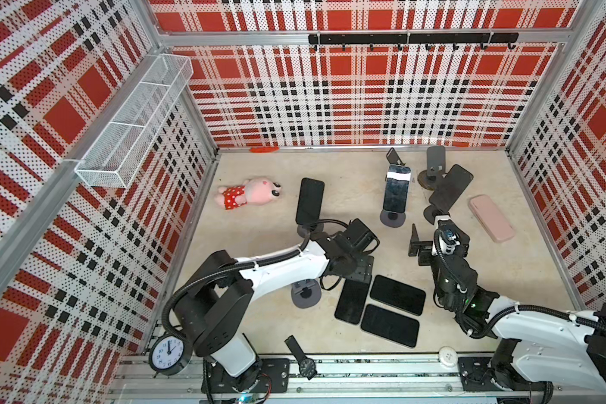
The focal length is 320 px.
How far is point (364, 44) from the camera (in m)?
0.960
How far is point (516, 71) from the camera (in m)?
1.023
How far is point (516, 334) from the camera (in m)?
0.565
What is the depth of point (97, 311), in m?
0.707
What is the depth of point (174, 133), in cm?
102.6
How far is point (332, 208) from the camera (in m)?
1.063
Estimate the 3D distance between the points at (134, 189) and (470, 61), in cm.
104.8
